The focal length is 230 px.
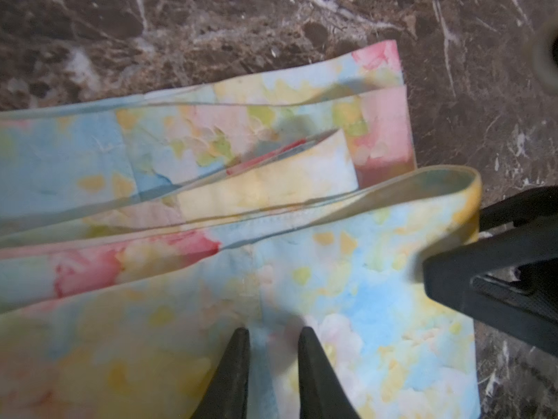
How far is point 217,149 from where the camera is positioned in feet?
0.317

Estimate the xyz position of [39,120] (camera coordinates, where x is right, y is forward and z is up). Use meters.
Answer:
(-0.076, 0.072, 0.026)

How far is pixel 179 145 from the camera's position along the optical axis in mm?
90

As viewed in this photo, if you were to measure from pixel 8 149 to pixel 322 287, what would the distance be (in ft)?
0.380

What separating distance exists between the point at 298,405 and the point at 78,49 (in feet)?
0.501

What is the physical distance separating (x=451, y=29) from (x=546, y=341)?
0.206 m

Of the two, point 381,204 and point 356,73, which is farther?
point 356,73

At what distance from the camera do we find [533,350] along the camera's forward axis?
0.208 m

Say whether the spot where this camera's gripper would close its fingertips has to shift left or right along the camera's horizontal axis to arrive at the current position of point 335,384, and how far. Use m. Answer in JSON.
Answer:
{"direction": "right", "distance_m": 0.019}

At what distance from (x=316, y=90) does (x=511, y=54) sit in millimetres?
232

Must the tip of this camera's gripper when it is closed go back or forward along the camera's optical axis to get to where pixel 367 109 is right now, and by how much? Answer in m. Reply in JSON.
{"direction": "forward", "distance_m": 0.023}

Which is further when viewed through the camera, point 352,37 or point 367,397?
point 352,37

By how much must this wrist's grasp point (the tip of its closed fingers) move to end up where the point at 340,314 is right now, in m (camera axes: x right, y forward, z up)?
(0.029, 0.007, 0.008)

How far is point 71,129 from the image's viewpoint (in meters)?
0.075

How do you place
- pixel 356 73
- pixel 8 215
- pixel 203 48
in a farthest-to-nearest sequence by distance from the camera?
pixel 356 73 → pixel 203 48 → pixel 8 215

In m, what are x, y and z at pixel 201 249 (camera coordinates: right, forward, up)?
(-0.029, 0.087, -0.014)

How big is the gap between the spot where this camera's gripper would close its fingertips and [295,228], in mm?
44

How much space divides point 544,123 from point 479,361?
230 millimetres

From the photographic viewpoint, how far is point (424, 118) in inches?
6.54

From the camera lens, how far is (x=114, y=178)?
3.18 inches

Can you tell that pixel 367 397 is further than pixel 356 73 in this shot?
No

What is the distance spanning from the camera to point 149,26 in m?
0.096

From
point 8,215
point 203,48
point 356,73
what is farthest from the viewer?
point 356,73

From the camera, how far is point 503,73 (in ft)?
0.703

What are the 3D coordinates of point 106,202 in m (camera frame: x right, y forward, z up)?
(-0.060, 0.079, 0.002)

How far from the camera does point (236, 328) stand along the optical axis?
88 mm

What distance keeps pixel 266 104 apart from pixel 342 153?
0.042m
